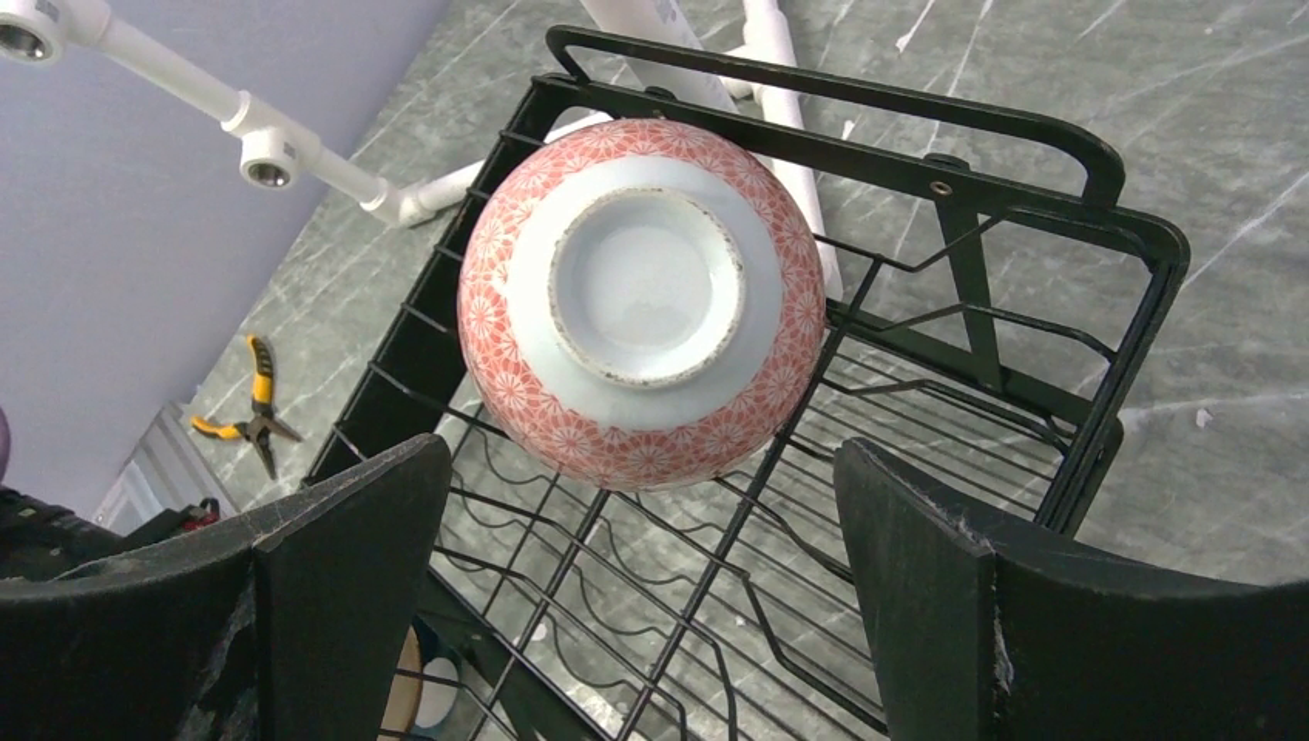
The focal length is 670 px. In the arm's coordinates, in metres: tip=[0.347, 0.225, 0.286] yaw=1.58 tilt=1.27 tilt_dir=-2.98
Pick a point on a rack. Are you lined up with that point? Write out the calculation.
Rack: at (642, 613)
Spot straight below the gripper: (708, 482)
Error right in the image ≈ -0.146 m
Error up in the image ≈ -0.030 m
Image right, in the arm's axes = (cos(yaw), sin(yaw)) = (cos(1.58), sin(1.58)) = (-0.009, 1.000)
Image up, in the arm's axes = (-sin(yaw), cos(yaw)) = (-1.000, -0.009)
Move = error right · image right + error up · image up = -0.146 · (-0.009, 1.000) + (-0.030) · (-1.000, -0.009) = (0.031, -0.146) m
New position = tip + move = (0.347, 0.225) + (0.031, -0.146) = (0.378, 0.079) m
Distance to move = √(0.031² + (-0.146)²) = 0.149 m
Lined up (within 0.02 m)? 0.149 ≥ 0.02, so no
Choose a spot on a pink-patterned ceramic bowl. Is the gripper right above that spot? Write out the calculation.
Pink-patterned ceramic bowl: at (642, 277)
Spot straight below the gripper: (708, 482)
Error right in the image ≈ 0.001 m
Error up in the image ≈ 0.041 m
Image right, in the arm's axes = (cos(yaw), sin(yaw)) = (cos(1.58), sin(1.58)) = (-0.009, 1.000)
Image up, in the arm's axes = (-sin(yaw), cos(yaw)) = (-1.000, -0.009)
Move = error right · image right + error up · image up = 0.001 · (-0.009, 1.000) + 0.041 · (-1.000, -0.009) = (-0.041, 0.001) m
New position = tip + move = (0.347, 0.225) + (-0.041, 0.001) = (0.306, 0.226) m
Distance to move = √((-0.041)² + 0.001²) = 0.041 m
Lined up (within 0.02 m)? 0.041 ≥ 0.02, so no
